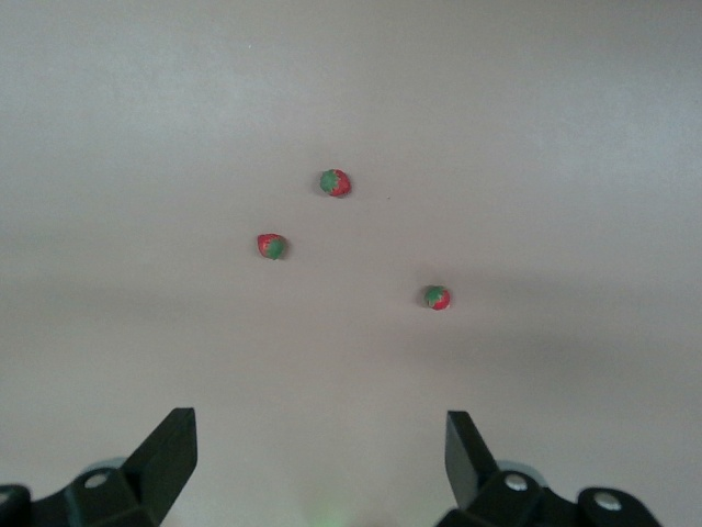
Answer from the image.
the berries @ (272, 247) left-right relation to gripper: left
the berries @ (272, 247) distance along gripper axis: 37.8 cm
